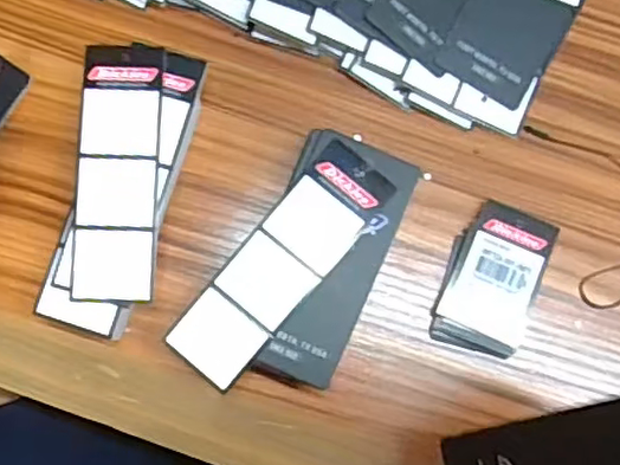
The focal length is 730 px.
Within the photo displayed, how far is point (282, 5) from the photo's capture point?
36.1cm

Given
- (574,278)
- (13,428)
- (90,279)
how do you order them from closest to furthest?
(90,279) < (574,278) < (13,428)

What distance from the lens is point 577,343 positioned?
0.354 meters

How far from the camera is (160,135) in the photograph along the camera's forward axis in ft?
1.098

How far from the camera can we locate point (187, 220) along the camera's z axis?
14.04 inches

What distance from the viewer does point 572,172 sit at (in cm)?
37.0

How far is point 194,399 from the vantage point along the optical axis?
0.344 meters

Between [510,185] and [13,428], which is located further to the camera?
[13,428]

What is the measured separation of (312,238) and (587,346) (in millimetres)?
145

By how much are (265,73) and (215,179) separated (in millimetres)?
59

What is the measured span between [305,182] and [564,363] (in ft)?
0.497

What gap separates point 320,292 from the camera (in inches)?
12.68

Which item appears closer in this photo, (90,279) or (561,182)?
(90,279)

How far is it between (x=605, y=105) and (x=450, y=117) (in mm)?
80

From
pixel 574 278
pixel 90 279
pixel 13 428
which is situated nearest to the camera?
pixel 90 279

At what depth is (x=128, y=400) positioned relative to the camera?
341 mm

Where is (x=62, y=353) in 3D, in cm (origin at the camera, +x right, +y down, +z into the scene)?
(-11.8, 5.7, 34.0)

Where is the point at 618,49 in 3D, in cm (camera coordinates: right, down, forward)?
(15.6, -9.3, 38.1)

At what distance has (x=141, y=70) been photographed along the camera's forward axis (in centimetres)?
34.1

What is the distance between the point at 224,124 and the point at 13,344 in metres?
0.147

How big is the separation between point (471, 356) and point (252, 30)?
7.63 inches

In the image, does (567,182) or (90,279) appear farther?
(567,182)

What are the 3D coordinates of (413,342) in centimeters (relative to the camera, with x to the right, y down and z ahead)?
(5.0, 5.3, 35.2)
